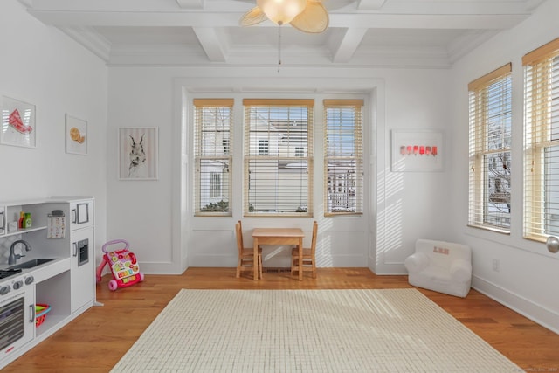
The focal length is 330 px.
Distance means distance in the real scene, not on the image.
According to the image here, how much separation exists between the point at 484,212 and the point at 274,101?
10.1 feet

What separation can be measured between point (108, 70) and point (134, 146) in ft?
3.62

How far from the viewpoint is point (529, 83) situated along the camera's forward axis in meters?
3.14

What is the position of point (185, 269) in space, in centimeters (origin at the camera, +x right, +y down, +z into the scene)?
(-134, 119, 468)

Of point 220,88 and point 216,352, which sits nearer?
point 216,352

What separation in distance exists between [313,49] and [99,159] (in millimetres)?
3193

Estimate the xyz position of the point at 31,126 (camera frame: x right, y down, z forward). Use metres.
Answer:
(-2.37, -0.58, 3.14)

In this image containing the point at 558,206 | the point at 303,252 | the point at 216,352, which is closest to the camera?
the point at 216,352

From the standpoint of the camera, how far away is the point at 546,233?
300 centimetres

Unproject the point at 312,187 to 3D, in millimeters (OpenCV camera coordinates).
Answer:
(487, 13, 4867)

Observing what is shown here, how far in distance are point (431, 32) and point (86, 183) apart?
15.1ft

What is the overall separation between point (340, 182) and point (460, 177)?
5.20 ft

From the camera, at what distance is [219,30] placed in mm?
3754

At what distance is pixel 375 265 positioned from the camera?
4.52 m

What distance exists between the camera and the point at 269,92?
4.77m

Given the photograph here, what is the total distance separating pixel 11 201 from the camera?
274 cm

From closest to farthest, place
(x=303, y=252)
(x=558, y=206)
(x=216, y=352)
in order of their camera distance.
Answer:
(x=216, y=352), (x=558, y=206), (x=303, y=252)

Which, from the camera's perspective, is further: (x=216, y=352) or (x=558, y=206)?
(x=558, y=206)

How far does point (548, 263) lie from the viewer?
2.88 m

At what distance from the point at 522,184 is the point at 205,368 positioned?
3.28m

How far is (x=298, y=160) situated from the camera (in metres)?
4.89

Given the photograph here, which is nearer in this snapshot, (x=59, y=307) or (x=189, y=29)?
(x=59, y=307)

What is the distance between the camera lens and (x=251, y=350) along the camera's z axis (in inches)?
97.1
